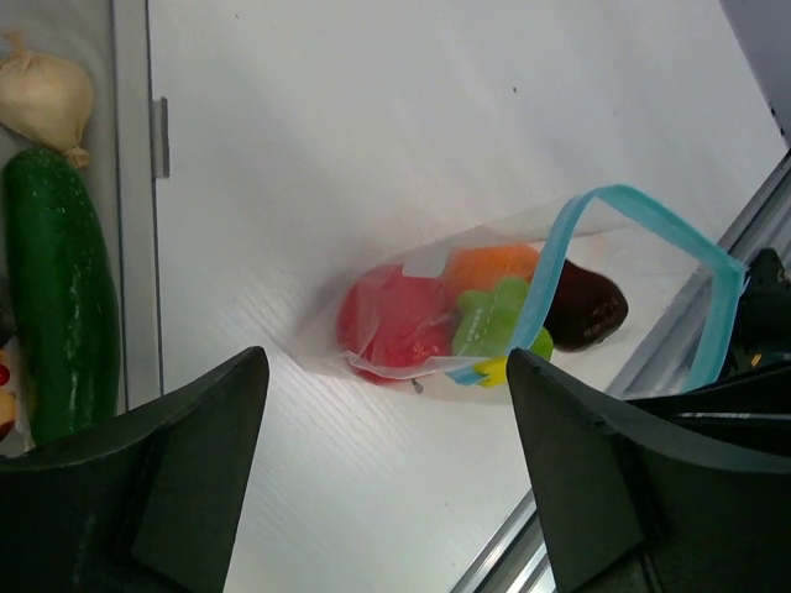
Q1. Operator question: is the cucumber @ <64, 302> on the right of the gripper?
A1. no

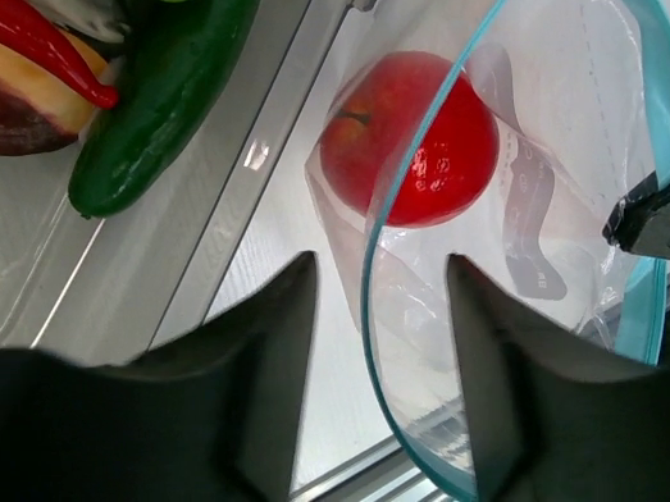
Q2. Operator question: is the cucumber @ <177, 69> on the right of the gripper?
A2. no

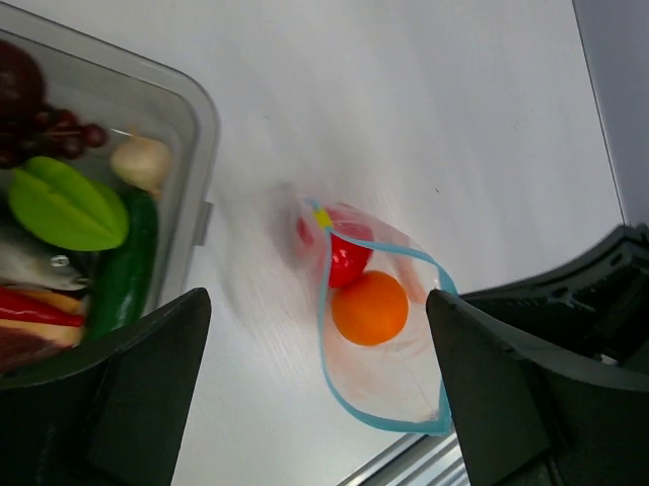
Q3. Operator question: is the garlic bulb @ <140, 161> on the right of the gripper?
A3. no

